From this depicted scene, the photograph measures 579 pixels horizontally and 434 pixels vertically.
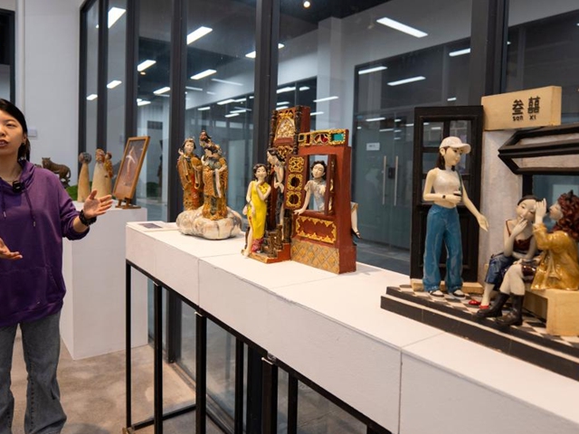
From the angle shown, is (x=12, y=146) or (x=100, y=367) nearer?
(x=12, y=146)

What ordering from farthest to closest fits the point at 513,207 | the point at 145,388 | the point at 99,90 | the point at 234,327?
the point at 99,90
the point at 145,388
the point at 234,327
the point at 513,207

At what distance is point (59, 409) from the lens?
1.87 m

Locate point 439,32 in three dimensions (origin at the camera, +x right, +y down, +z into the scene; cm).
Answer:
(47, -58, 143)

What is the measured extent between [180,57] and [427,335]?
244 centimetres

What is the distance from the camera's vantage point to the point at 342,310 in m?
1.00

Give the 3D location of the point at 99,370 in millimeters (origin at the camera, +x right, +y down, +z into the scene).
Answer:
(-1220, 982, 2915)

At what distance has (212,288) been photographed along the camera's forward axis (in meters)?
1.43

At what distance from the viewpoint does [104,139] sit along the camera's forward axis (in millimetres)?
4370

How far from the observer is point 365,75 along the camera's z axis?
69.0 inches

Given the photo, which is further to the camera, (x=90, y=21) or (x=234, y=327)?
(x=90, y=21)

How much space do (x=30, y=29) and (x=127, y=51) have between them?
2.08 metres

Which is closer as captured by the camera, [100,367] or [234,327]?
[234,327]

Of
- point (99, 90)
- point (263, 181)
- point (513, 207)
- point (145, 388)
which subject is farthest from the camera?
point (99, 90)

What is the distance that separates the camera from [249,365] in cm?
204

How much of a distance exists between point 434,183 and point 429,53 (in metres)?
0.68

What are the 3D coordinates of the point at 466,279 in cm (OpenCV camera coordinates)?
(39, 14, 103)

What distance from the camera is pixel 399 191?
62.4 inches

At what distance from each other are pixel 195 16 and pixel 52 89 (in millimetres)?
3039

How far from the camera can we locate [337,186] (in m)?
1.37

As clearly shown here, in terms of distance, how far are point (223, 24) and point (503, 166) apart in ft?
6.77

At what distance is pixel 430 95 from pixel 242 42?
1264mm

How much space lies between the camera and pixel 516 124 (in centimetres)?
92
